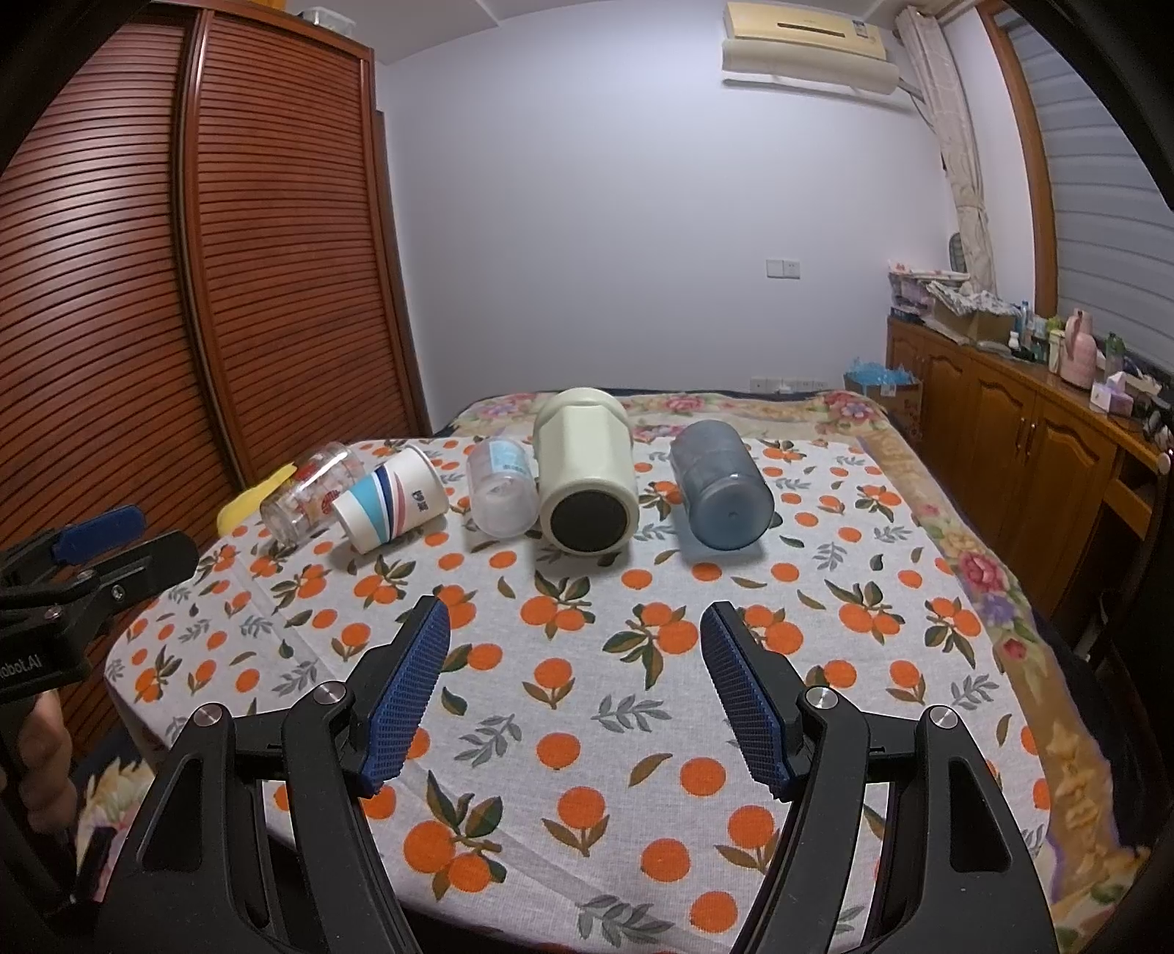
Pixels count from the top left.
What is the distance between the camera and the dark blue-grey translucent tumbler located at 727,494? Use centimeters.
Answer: 29.3 centimeters or so.
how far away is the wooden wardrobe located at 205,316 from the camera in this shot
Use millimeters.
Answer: Estimated at 631 millimeters.
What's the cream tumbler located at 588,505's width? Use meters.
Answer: Probably around 0.068 meters.
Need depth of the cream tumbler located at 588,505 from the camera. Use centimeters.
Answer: 30.1 centimeters.
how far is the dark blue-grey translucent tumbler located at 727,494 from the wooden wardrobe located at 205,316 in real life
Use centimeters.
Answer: Looks like 96.8 centimeters.
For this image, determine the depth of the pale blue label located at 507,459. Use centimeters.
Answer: Close to 36.4 centimeters.
